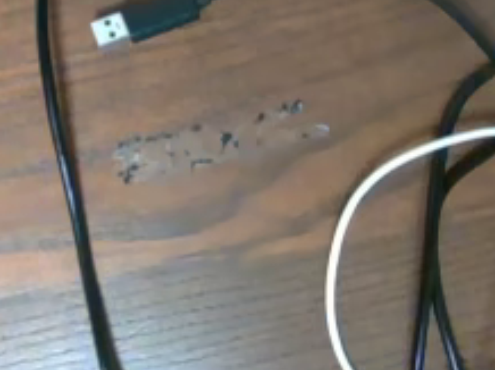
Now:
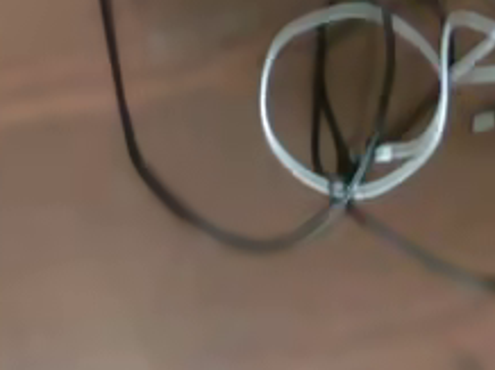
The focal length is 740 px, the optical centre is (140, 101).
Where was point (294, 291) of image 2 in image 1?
out of view
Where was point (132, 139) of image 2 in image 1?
[107, 344]
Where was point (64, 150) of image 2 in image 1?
out of view
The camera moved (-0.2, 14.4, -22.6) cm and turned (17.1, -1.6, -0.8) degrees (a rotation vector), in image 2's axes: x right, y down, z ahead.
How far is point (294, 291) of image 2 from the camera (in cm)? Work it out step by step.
Same point in image 1: out of view, so can't triangulate
Depth by eye ≈ 41.9 cm
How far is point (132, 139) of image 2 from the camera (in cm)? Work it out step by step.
Same point in image 1: (107, 344)
Lens distortion: small
Without the rotation = (107, 344) rotated by (-17.1, 1.6, 0.8) degrees = (118, 624)
Shift in y = 624 − 139 = 485 px
Pixels from centre = 624 − 101 = 523 px
Depth = (focal length × move down − pixels from centre × move ahead) / shift = (740 × 14.4 − 523 × (-22.6)) / 485 = (10656 − (-11819.8)) / 485 = 22475.8 / 485 = 46.3 cm
